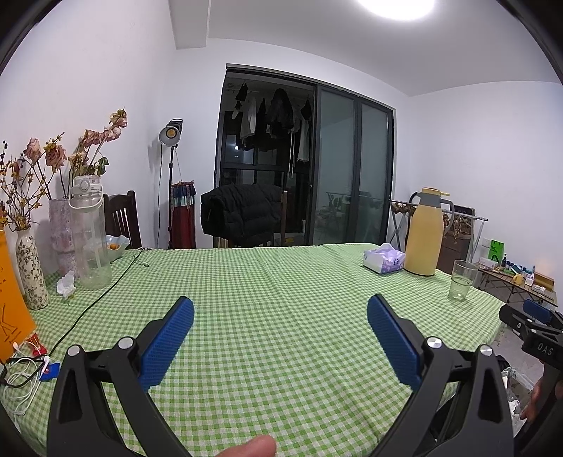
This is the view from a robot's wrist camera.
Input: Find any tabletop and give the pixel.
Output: <282, 281>
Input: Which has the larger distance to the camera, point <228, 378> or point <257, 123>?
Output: Point <257, 123>.
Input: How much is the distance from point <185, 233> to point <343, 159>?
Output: Around 195 cm.
